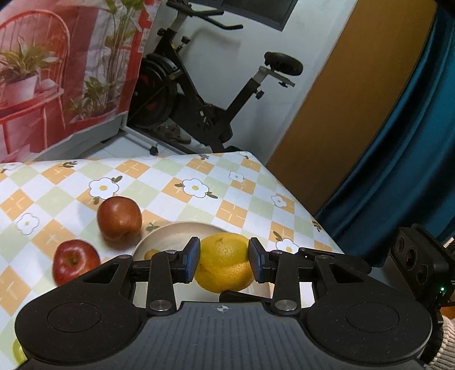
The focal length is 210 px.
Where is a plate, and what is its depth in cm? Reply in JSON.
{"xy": [168, 236], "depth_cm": 29.8}
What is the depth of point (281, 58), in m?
0.785
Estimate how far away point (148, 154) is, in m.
1.229
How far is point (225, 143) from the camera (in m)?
1.492
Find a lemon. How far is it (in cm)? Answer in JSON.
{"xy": [225, 262], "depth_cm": 15.8}
